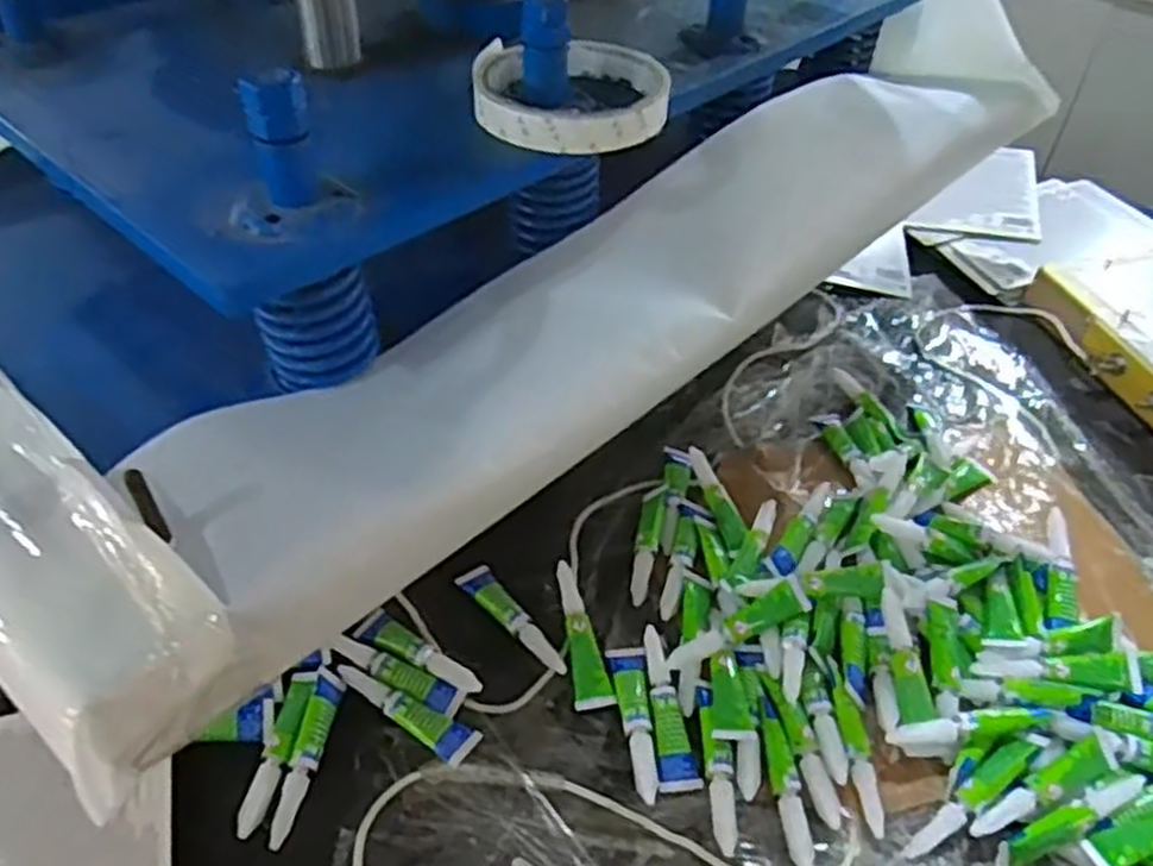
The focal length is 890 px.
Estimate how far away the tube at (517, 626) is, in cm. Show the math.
Endpoints: (467, 572), (566, 671)
Physical size ≈ 7.5 cm
Size in pixels = sqrt((566 - 467)^2 + (671 - 572)^2) = 140 px
Depth = focal length * physical size / size in pixels = 890 * 7.5 / 140 = 47.7 cm
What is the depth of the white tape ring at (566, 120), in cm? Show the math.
Endpoints: (472, 97), (669, 97)
Physical size ≈ 9.0 cm
Size in pixels = 669 - 472 = 197 px
Depth = focal length * physical size / size in pixels = 890 * 9.0 / 197 = 40.7 cm
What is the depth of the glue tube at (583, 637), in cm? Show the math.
Endpoints: (565, 561), (586, 711)
Physical size ≈ 8.0 cm
Size in pixels = sqrt((586 - 565)^2 + (711 - 561)^2) = 151 px
Depth = focal length * physical size / size in pixels = 890 * 8.0 / 151 = 47.2 cm
